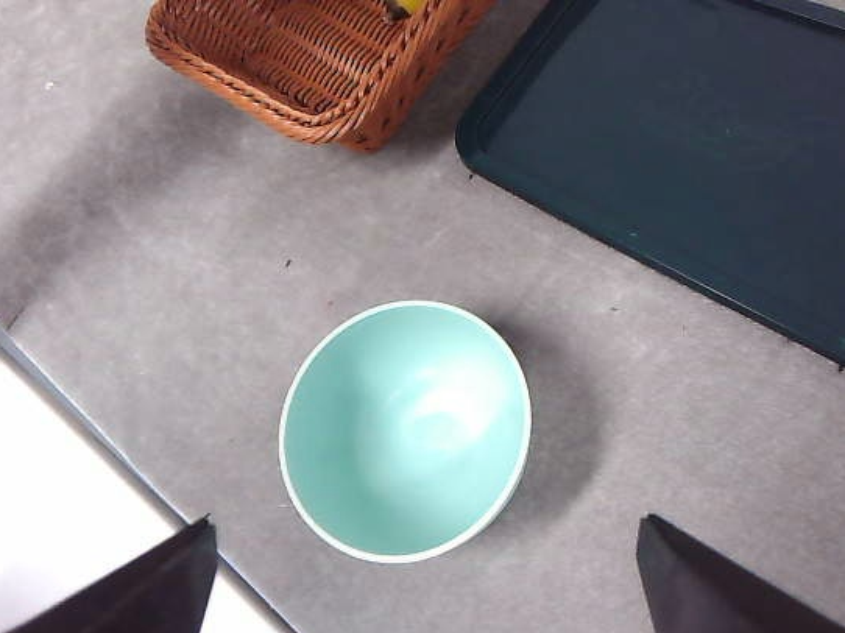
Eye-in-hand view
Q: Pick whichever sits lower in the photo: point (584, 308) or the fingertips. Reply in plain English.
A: In the photo, the fingertips appear lower than point (584, 308).
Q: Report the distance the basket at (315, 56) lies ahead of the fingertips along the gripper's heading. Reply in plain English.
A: The basket: 15.9 in.
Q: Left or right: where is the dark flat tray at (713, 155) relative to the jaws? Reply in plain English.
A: For the dark flat tray, it's right.
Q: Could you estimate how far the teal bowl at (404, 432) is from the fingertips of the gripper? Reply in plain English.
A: Looks like 9.4 in.
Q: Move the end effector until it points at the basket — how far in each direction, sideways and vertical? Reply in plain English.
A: Adjust 2.9 in to the left and 3.8 in up.
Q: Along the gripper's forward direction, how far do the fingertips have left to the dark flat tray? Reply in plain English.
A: About 10.7 in along the axis.
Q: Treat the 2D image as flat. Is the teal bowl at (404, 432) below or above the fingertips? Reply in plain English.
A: In the 2D image, the teal bowl at (404, 432) is above the fingertips.
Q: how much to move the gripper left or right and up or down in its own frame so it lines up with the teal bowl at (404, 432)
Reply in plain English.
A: Aligning the claw with the teal bowl at (404, 432) in the gripper's frame takes 0.5 in to the left and 3.5 in down.
